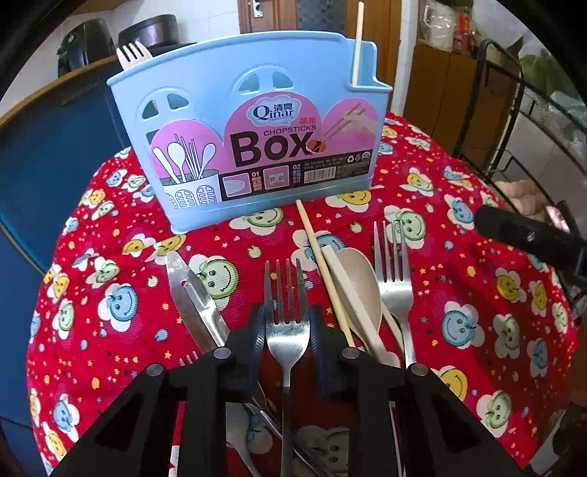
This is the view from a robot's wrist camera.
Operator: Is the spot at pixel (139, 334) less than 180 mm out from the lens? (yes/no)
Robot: yes
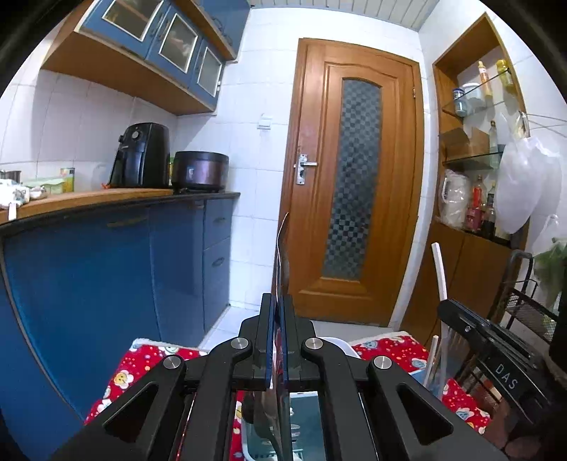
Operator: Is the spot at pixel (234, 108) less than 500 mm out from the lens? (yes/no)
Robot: no
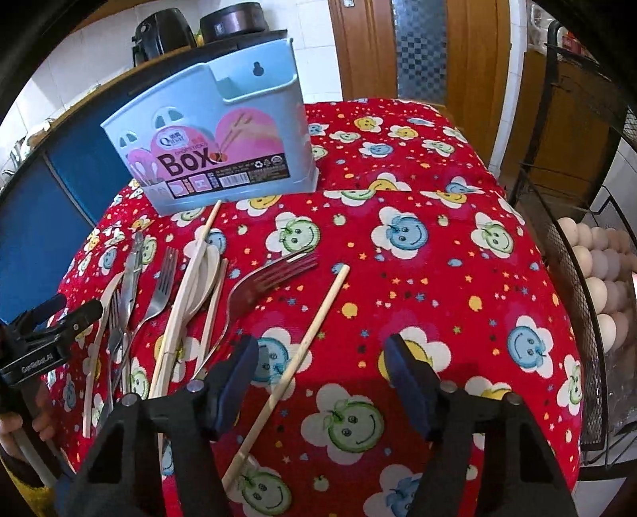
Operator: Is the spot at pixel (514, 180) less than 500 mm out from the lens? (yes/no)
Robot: no
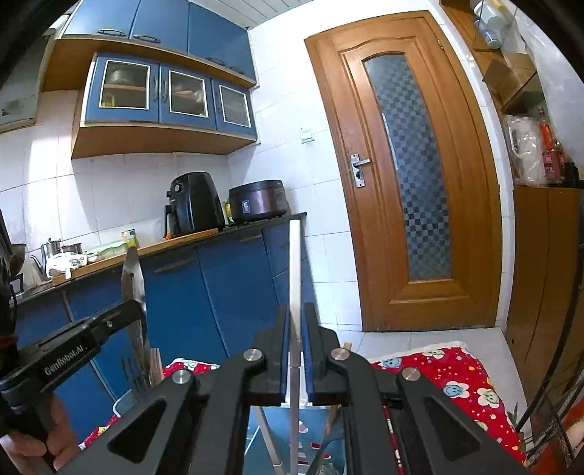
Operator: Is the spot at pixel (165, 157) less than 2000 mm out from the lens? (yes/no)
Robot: yes
